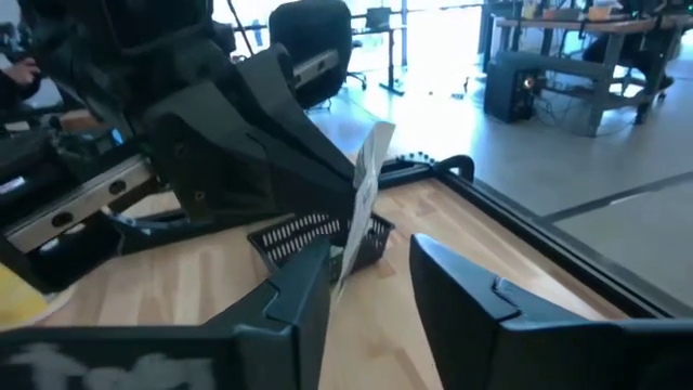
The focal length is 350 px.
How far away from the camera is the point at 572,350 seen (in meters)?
0.044

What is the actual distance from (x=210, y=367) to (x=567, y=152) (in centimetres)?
314.9

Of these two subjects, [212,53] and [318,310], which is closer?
[318,310]

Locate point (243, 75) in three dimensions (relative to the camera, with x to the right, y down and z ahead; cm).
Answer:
(-4.1, -4.7, 14.1)

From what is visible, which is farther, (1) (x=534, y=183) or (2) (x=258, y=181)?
(1) (x=534, y=183)

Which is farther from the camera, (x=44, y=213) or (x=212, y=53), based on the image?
(x=212, y=53)

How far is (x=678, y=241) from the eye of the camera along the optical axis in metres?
1.683

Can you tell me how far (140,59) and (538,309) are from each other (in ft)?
0.528

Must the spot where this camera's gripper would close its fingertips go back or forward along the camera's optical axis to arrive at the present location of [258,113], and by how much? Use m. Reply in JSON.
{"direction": "forward", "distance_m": 0.034}

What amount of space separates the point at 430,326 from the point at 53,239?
0.456ft

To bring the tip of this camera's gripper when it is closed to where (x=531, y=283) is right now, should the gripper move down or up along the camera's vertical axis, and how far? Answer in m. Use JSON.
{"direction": "down", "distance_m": 0.088}

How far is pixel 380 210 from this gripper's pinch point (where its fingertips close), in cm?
46.7

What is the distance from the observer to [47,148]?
4.52 inches

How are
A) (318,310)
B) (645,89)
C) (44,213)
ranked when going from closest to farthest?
(318,310) < (44,213) < (645,89)

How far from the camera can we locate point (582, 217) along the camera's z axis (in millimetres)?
1919

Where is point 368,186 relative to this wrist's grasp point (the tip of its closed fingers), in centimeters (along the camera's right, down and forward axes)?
(-0.3, -2.0, 0.1)

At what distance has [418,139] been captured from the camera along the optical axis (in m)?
3.132

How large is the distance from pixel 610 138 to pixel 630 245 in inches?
59.91

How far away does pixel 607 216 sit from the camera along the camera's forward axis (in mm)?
1901

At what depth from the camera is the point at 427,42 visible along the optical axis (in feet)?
14.564

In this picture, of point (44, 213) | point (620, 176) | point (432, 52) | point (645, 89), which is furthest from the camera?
point (432, 52)

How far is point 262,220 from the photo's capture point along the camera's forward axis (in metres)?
0.557

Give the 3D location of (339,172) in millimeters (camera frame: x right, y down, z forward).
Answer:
(-2, -7, 129)

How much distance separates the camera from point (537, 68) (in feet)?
10.606

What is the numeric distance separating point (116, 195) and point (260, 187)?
54 millimetres

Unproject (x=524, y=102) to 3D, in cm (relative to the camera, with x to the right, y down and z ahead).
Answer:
(172.6, -86.6, 337.1)

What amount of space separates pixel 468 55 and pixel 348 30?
4.916 m
